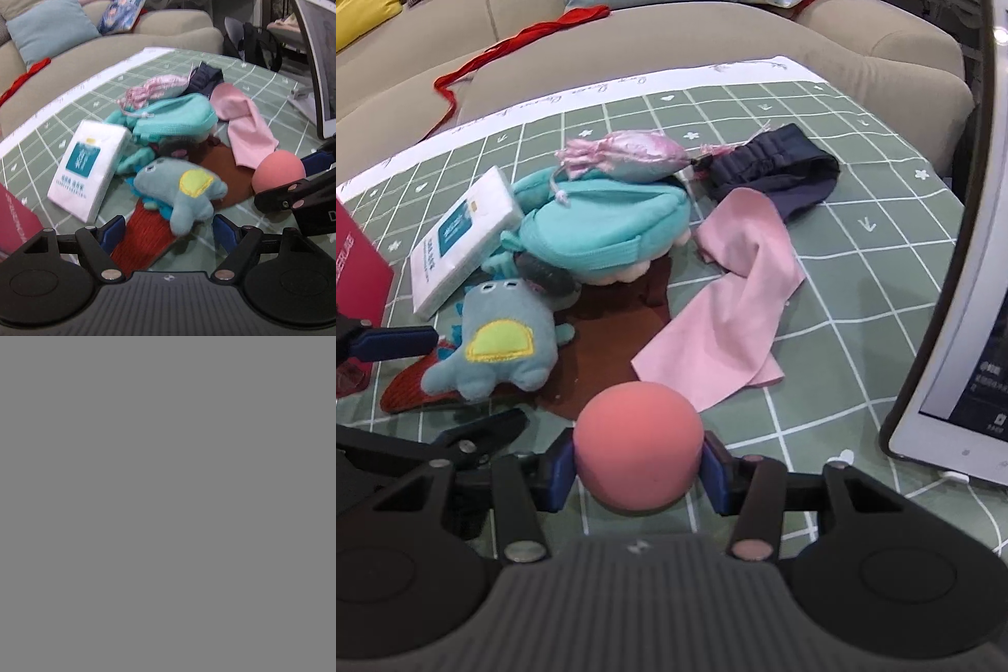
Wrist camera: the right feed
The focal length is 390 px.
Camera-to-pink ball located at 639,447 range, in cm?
12.4
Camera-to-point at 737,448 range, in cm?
16.8
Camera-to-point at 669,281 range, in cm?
22.1
